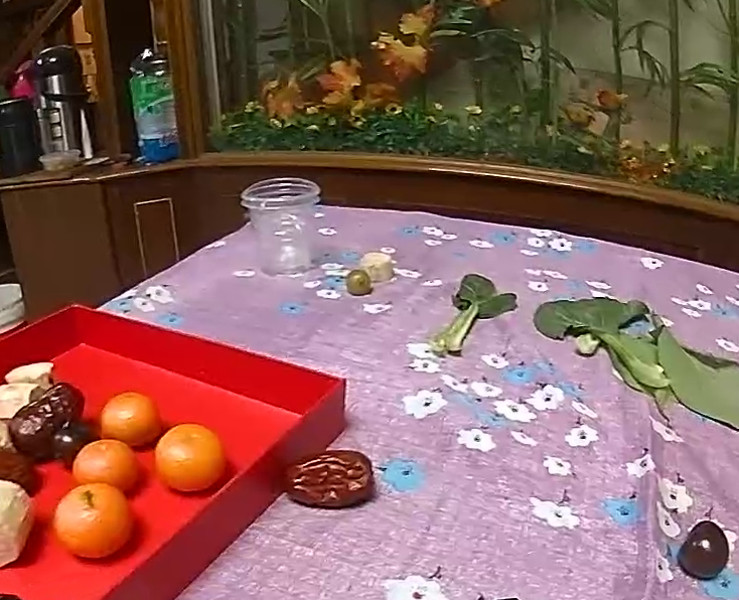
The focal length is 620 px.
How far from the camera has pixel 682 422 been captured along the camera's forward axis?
38.2 cm

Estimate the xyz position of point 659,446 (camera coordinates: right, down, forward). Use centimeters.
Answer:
(18.2, 7.9, 34.4)

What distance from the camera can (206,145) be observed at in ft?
5.32

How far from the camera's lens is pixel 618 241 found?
135.2cm

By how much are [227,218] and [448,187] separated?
59.7cm

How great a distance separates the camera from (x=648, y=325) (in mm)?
539

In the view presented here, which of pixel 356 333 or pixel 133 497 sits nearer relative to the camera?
pixel 133 497

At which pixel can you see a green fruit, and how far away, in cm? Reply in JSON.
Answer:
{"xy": [356, 282], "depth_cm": 56.5}

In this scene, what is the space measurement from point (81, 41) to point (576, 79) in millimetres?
1561

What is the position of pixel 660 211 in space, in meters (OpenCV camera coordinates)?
(0.667, -0.227, 1.298)

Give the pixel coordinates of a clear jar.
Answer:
(281,227)

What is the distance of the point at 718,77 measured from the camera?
4.122 ft

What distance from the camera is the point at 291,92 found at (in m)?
1.53

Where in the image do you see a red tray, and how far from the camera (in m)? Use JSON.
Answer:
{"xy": [264, 383], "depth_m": 0.376}

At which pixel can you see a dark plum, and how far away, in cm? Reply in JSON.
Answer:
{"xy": [704, 549], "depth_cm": 24.9}

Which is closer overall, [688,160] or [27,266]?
[688,160]

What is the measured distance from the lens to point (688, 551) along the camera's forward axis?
0.25 m

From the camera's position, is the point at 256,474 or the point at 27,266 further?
the point at 27,266

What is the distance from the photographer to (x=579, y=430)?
36.2cm

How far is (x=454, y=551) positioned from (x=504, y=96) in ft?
4.38

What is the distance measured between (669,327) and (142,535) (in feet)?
1.60
